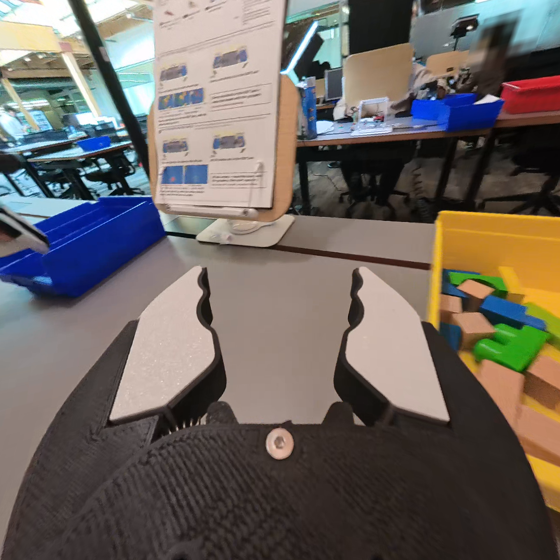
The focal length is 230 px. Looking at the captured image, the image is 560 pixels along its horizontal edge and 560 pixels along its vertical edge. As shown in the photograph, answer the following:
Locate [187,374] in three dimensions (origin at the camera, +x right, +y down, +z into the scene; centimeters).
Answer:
(-2.7, 2.8, 6.8)

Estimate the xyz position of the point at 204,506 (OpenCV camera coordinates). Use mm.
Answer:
(-13, 40, 42)

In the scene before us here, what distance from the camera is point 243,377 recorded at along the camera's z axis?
11.35 inches

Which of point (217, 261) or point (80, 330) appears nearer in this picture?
point (80, 330)

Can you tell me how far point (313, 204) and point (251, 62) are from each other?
2.283 meters

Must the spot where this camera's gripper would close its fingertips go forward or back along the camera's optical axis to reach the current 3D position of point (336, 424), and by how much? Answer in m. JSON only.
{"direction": "back", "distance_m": 0.092}

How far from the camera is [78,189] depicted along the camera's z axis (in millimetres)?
3362

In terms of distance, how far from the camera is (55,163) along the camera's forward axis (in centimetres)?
294.7

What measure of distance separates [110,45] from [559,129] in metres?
7.449

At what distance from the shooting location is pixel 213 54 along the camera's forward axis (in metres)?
0.418

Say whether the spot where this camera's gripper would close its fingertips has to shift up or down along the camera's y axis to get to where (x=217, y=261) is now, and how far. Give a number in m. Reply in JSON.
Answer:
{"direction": "up", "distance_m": 0.033}

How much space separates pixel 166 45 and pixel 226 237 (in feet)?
1.245

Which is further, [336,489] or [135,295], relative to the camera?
[135,295]

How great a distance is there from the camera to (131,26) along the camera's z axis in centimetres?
489.7

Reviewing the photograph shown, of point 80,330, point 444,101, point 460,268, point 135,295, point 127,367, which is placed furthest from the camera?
point 444,101

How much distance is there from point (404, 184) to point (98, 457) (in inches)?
125.78

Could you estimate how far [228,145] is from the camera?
0.436 meters

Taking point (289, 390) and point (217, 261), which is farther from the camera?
point (217, 261)

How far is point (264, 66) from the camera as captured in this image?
386mm

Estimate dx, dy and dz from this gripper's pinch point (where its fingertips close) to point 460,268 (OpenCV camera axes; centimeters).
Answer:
(27.8, -1.0, 21.7)

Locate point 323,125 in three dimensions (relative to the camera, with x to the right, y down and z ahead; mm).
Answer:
(306, -1087, 1651)

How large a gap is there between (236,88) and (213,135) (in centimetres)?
8.6

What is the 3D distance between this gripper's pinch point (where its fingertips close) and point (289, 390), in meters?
0.183

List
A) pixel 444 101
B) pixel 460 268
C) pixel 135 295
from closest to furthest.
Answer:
pixel 460 268, pixel 135 295, pixel 444 101

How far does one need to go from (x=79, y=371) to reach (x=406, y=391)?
1.375 feet

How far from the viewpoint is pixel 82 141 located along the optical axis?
9.206ft

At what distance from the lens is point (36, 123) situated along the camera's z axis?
4.797 meters
